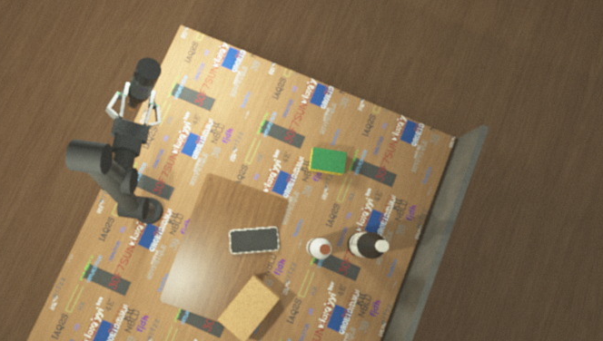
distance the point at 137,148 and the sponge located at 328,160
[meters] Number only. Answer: 0.62
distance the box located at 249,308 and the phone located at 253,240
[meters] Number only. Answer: 0.21
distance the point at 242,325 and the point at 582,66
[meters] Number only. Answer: 2.23
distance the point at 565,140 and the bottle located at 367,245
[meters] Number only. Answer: 1.65
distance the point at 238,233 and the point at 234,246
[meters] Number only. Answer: 0.04
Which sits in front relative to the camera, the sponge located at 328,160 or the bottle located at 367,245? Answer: bottle
